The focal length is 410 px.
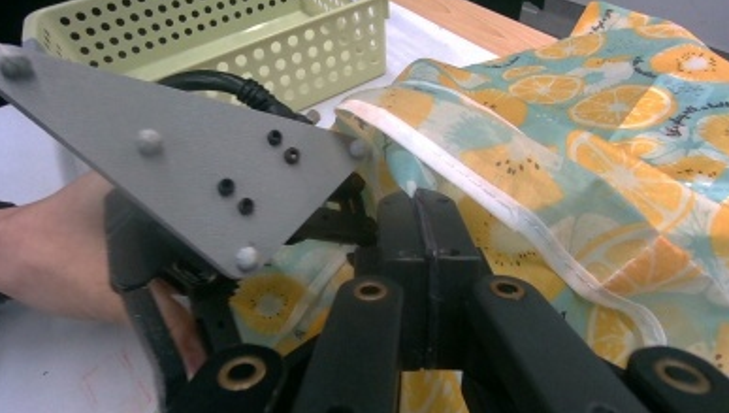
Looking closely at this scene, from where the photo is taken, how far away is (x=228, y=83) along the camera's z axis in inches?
5.52

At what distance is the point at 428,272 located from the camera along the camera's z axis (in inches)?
3.21

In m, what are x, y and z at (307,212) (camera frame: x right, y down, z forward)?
(-0.016, 0.002, 0.120)

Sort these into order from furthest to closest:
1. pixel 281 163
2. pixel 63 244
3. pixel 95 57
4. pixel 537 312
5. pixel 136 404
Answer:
1. pixel 95 57
2. pixel 136 404
3. pixel 63 244
4. pixel 281 163
5. pixel 537 312

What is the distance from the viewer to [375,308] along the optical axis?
6.7cm

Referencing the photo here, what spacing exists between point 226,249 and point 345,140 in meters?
0.053

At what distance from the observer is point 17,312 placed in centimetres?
27.8

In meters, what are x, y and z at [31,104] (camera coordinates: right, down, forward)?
(-0.066, -0.020, 0.082)

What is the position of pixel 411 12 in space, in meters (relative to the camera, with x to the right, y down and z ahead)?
(0.057, -0.235, 0.490)

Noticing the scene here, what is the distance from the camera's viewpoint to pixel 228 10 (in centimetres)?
47.7

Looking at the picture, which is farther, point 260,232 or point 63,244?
point 63,244

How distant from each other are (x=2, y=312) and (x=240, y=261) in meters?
0.280

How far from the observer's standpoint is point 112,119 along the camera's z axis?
0.089 metres

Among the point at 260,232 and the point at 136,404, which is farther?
the point at 136,404

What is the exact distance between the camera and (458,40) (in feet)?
1.447

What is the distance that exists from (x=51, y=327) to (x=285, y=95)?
0.239m

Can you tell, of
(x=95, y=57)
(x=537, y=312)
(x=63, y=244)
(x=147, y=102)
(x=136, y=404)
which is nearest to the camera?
(x=537, y=312)

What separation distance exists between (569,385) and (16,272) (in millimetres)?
222

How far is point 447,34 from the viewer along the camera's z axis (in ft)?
1.478

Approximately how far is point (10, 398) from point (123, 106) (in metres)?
0.250

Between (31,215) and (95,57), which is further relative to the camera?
(95,57)

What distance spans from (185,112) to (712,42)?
172.0 centimetres

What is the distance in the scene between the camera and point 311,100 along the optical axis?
380 millimetres
